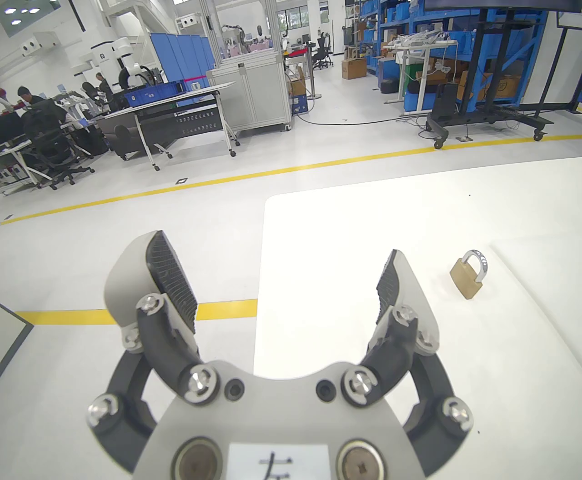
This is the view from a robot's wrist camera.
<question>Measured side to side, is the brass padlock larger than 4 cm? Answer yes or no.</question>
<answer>yes</answer>
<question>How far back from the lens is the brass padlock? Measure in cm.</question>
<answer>26.9</answer>
